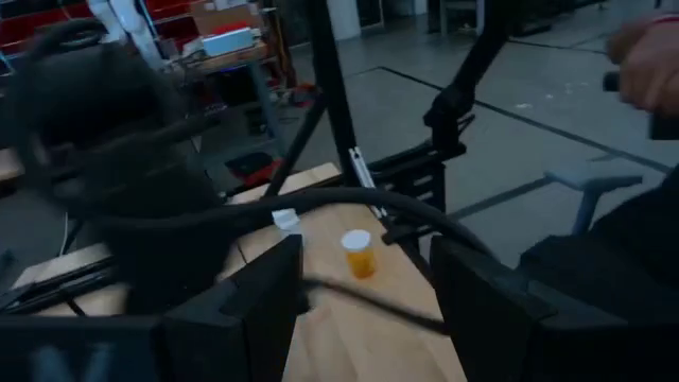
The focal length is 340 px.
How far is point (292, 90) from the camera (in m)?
4.534
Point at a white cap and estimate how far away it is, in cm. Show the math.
Location: (357, 238)
Opposite edges: (342, 241), (369, 241)
Apparent size = 369 - 342 = 27 px
Actual size ≈ 4.3 cm
Depth = focal length × actual size / apparent size = 340 × 4.3 / 27 = 54.1 cm
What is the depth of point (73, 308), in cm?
63.5
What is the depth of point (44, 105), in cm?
18.2
